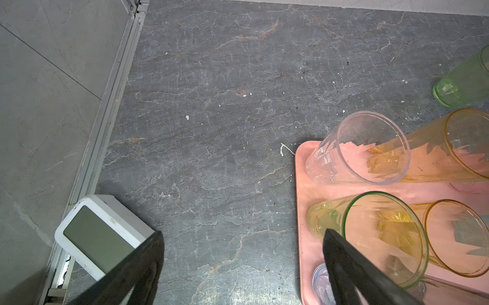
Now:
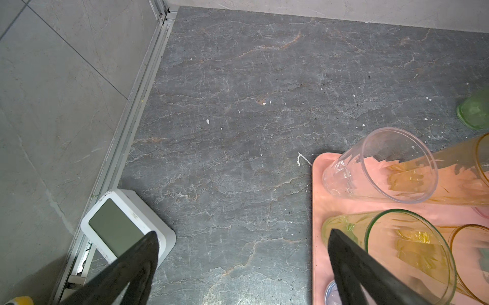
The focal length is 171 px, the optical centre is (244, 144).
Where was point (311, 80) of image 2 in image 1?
[291, 69]
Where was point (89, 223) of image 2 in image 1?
[63, 233]
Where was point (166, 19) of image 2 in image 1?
[137, 12]
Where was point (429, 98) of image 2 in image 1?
[405, 81]
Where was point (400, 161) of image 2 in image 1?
[377, 144]
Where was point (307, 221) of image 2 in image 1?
[292, 210]
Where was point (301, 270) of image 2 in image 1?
[289, 258]
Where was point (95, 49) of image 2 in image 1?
[57, 47]
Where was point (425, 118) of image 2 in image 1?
[402, 100]
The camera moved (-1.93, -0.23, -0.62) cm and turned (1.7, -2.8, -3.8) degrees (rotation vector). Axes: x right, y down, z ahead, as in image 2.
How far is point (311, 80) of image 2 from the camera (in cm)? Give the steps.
Match in image 1: (291, 69)
Lens distortion: small
With the camera's turn undone = (291, 69) rotated by (-1.7, 2.8, 3.8) degrees = (304, 77)
Shift in x = 304 - 311 = -7 px, too small to triangulate
Depth ~ 40.2 cm
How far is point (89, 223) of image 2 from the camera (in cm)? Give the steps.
Match in image 1: (63, 233)
Lens distortion: small, but non-square pixels can throw off triangulation
Depth ~ 26.8 cm
